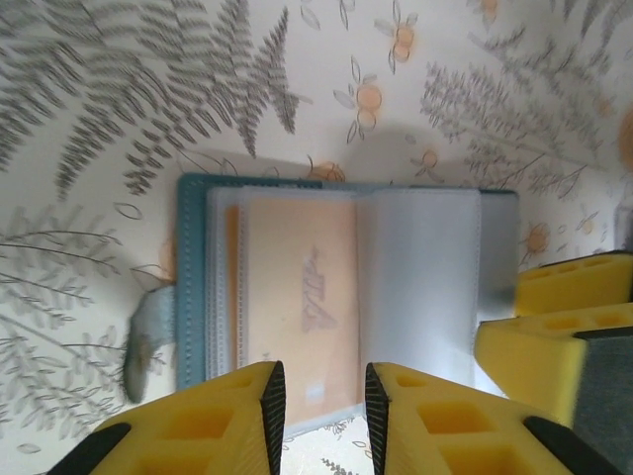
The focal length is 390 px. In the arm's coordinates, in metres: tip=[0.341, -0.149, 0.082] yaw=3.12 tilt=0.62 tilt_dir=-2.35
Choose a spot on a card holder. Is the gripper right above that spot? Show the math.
Card holder: at (298, 287)
Going straight down, the gripper lands at: (264, 331)
Gap right in the image ≈ 0.014 m
Gap up in the image ≈ 0.015 m
Image right, in the arm's axes = (cos(yaw), sin(yaw)) = (cos(3.12), sin(3.12)) = (-1.000, 0.022)
Image up, in the arm's axes = (-sin(yaw), cos(yaw)) = (-0.022, -1.000)
Move = gap right * image right + gap up * image up = 0.014 * (-1.000, 0.022) + 0.015 * (-0.022, -1.000) = (-0.014, -0.015) m
New position = tip + move = (0.341, -0.149) + (-0.014, -0.015) = (0.327, -0.164) m
Length of the move = sqrt((-0.014)^2 + (-0.015)^2) = 0.021 m
Lined up (within 0.02 m)? 0.021 >= 0.02, so no
